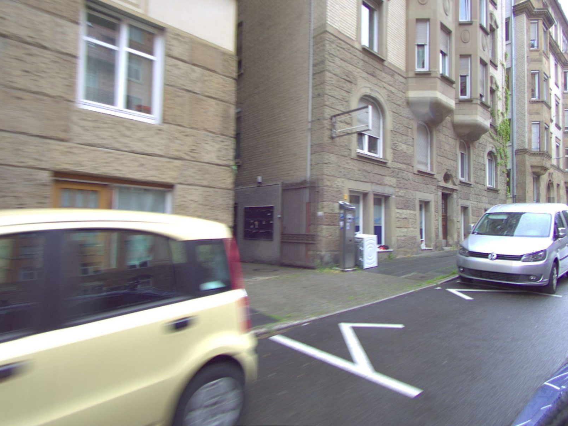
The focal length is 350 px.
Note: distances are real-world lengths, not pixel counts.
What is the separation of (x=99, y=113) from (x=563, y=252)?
9343 millimetres

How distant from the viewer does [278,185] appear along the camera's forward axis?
10839 millimetres

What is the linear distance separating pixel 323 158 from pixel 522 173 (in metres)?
19.5

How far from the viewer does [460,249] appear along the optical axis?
26.2 feet

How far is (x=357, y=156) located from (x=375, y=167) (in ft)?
3.37

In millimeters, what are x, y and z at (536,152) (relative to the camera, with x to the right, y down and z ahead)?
(16366, -3781, 23395)

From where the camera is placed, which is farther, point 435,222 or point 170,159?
point 435,222

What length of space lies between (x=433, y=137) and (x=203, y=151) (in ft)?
35.0

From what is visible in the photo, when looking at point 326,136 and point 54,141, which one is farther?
point 326,136

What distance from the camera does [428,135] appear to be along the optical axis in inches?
552

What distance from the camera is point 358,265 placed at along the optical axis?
9.57 m

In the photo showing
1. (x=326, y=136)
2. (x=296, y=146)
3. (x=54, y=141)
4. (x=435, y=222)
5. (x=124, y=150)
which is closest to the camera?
(x=54, y=141)

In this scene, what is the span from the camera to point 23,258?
2497mm

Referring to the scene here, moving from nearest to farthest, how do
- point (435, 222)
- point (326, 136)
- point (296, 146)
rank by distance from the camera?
point (326, 136) < point (296, 146) < point (435, 222)

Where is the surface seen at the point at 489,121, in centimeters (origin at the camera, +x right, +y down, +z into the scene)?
(1028, -444, 1796)

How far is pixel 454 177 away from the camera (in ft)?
49.2

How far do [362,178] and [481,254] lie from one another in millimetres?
4099

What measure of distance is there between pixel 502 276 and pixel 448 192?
28.4ft

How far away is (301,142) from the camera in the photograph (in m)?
10.2

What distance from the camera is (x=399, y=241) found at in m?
11.9

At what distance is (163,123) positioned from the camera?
21.3ft

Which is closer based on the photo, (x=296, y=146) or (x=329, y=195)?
(x=329, y=195)

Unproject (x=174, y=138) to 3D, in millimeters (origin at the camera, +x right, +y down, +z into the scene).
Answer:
(-2065, -1344, 6584)
